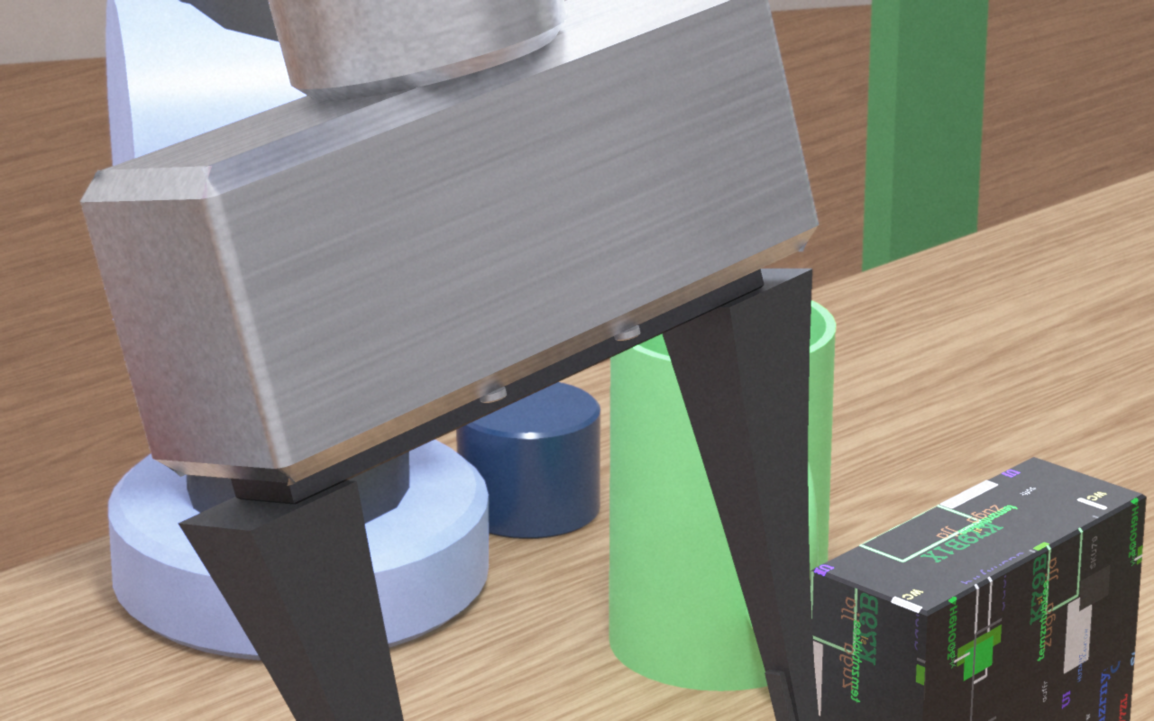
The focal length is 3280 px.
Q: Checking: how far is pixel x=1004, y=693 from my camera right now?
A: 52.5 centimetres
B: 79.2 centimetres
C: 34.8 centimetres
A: B
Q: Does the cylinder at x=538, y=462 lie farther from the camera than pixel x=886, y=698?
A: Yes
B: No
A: A
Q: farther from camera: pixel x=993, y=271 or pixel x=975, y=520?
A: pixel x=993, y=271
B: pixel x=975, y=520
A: A
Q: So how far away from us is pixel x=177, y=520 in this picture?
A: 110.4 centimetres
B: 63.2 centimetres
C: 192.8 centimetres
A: A
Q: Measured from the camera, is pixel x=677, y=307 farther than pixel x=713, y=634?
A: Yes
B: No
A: B
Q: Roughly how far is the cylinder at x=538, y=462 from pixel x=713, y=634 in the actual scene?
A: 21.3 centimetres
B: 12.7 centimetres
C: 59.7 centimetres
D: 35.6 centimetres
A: B
